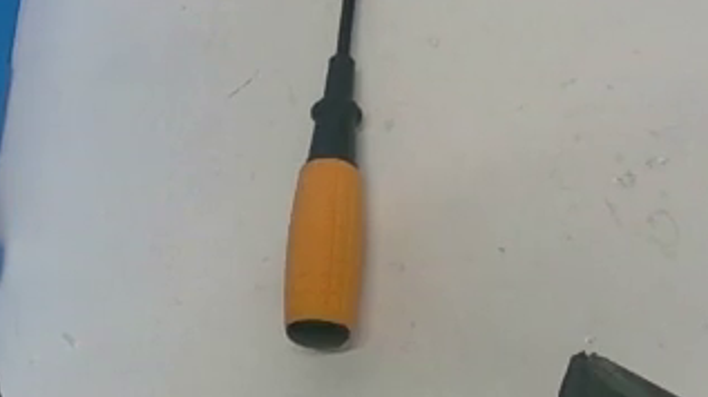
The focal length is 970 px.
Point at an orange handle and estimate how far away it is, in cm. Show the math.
Pixel: (327, 210)
Edge pixels: (319, 346), (330, 159)
Span in pixels = √((330 − 319)² + (346 − 159)²) = 187 px
Real span ≈ 5.6 cm
Depth = focal length × real span ÷ span in pixels = 970 × 5.6 ÷ 187 = 29.0 cm
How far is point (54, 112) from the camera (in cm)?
35.7
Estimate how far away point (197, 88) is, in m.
0.338
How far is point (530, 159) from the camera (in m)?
0.284
